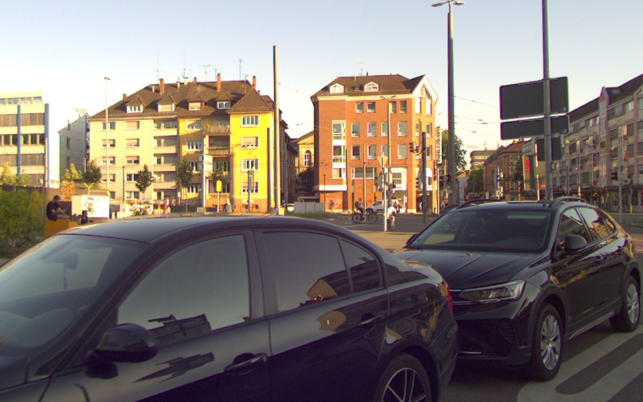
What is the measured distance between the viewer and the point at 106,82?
123 feet

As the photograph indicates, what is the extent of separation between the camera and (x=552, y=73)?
16.3 metres

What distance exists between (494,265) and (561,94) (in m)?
12.6

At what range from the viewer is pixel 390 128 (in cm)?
7262

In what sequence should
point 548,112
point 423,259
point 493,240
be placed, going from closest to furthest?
point 423,259
point 493,240
point 548,112

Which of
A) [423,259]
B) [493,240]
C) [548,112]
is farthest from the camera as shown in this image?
[548,112]

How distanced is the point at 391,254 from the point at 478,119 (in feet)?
116

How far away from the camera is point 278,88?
3384cm

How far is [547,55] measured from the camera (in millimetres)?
16266

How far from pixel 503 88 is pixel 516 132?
1277 mm

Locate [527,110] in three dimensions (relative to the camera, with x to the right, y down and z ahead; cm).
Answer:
(566, -246, 1677)

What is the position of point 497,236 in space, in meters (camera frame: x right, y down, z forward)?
(2.06, 0.40, 7.11)

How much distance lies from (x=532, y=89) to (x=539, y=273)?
42.3 ft

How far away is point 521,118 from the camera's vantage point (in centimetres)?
1687

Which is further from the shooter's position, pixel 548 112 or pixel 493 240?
pixel 548 112

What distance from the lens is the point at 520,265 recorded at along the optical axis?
5010 mm

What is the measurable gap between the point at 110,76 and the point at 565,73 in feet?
101

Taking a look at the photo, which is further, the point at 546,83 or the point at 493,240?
the point at 546,83

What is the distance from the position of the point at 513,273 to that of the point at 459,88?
115 feet

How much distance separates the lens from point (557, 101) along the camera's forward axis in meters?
16.4

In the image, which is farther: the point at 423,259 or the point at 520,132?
the point at 520,132

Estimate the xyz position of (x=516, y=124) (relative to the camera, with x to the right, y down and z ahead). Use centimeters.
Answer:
(541, -209, 1693)

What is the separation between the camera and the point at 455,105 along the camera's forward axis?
38011 millimetres
